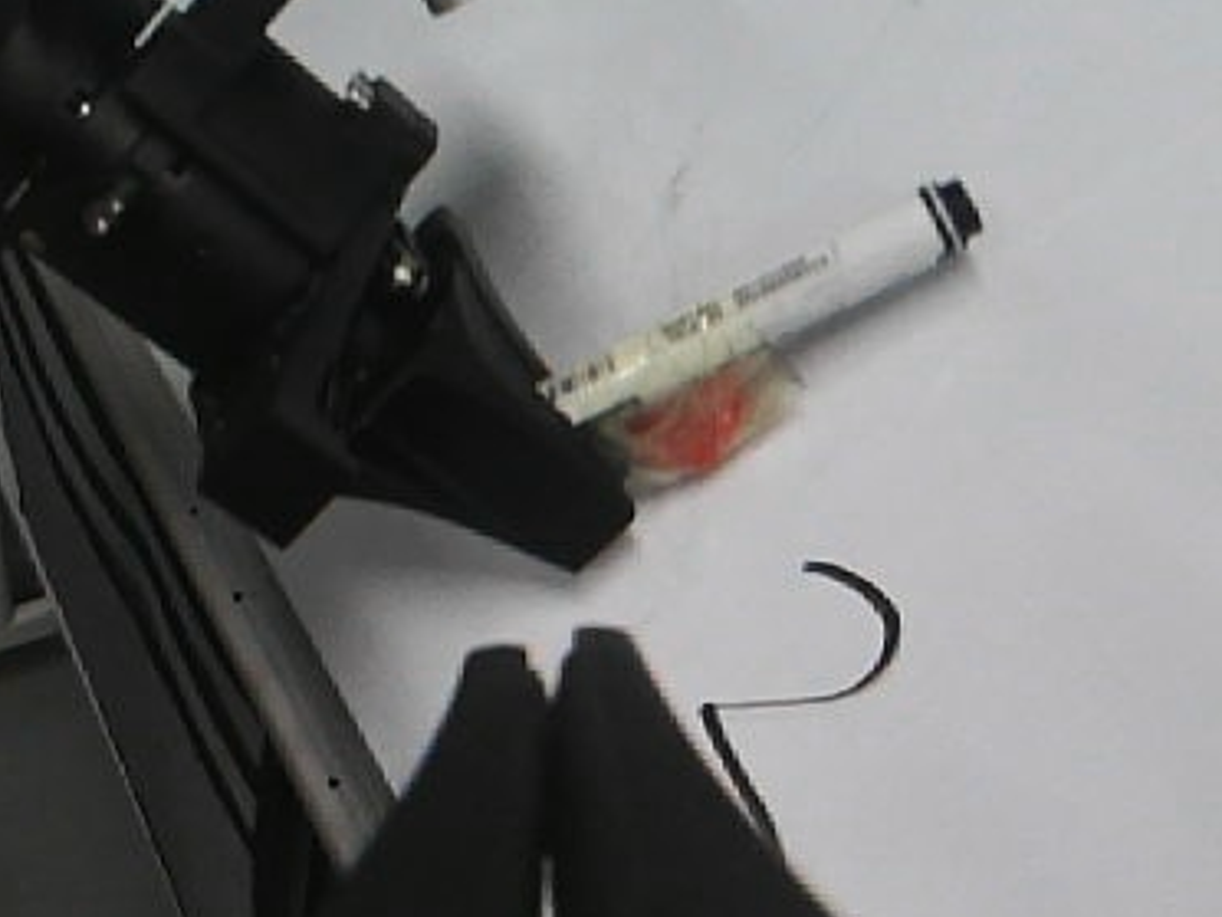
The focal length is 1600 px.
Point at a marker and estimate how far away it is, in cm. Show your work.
Location: (908, 241)
Edges: (566, 415), (972, 207)
Apparent span = √((972 − 566)² + (415 − 207)²) = 456 px
Real span ≈ 9.7 cm
Depth = focal length × real span ÷ apparent span = 1600 × 9.7 ÷ 456 = 34.0 cm
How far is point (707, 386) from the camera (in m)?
0.352
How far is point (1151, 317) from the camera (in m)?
0.316
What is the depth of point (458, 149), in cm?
44.7
